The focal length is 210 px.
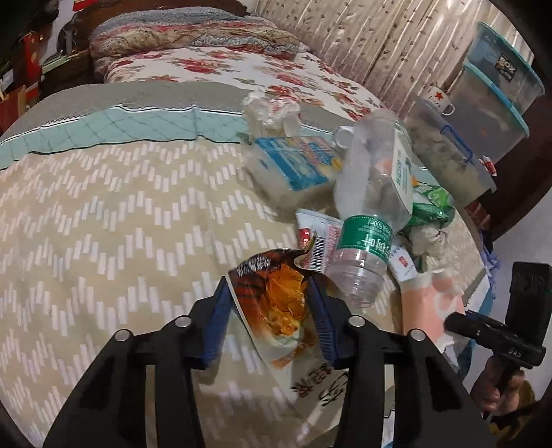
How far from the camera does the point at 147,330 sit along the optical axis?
0.311 feet

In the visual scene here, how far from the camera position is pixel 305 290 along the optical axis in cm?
11.0

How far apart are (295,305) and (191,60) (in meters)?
0.977

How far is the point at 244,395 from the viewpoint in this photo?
0.094 metres

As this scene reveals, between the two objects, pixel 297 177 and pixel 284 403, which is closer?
pixel 284 403

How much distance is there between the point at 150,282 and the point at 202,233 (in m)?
0.050

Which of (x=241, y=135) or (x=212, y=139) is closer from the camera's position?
(x=212, y=139)

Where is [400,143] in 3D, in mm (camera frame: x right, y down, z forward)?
(116, -79, 152)

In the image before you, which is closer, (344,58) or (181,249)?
(181,249)

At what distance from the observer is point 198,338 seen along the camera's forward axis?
0.069 m

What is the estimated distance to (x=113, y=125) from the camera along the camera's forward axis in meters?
0.169

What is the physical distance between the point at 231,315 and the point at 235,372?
0.035 metres

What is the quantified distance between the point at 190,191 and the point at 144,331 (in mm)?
109

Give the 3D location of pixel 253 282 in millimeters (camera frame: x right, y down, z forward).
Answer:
(-10, 28, 112)

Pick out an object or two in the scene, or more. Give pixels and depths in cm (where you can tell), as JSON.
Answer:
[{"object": "bed", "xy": [103, 224], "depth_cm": 11.5}, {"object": "orange-and-white snack wrapper", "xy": [276, 310], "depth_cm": 11.0}, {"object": "white mug", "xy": [440, 98]}, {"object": "blue-and-white pack", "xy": [293, 165], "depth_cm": 16.8}, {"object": "bottle", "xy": [373, 192], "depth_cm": 13.9}]

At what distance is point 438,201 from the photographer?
185 millimetres

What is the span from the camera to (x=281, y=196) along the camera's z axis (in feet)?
0.533

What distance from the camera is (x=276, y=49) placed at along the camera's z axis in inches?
40.27
